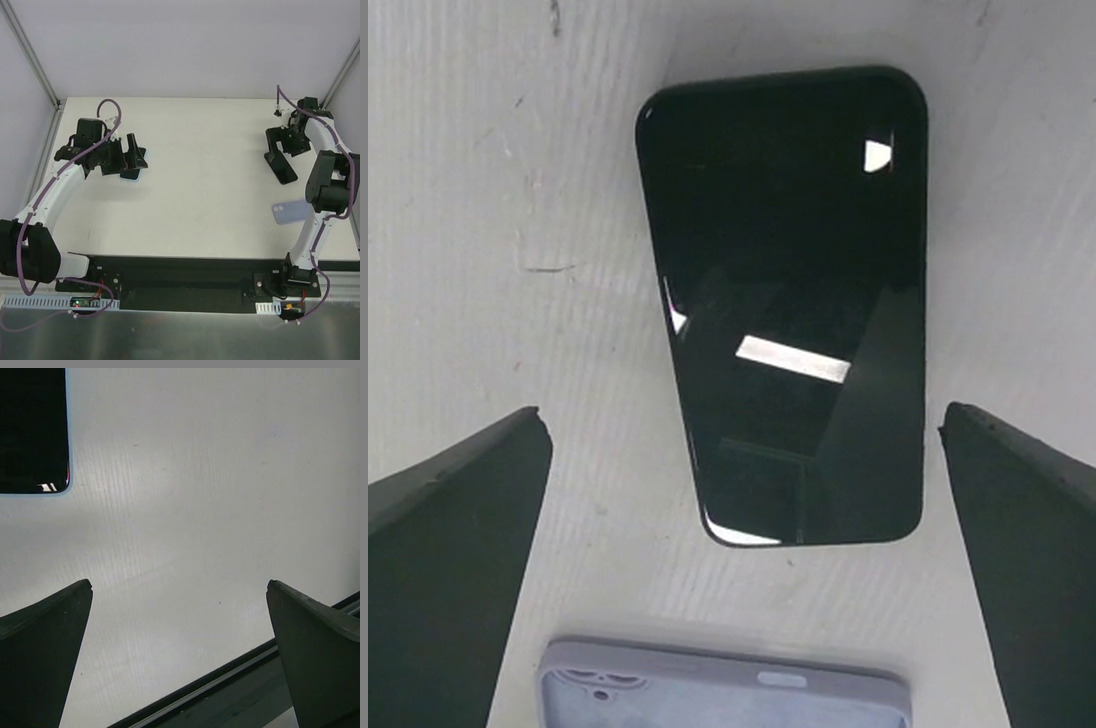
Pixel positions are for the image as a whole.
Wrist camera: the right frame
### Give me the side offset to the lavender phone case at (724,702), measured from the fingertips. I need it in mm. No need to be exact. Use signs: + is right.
-10

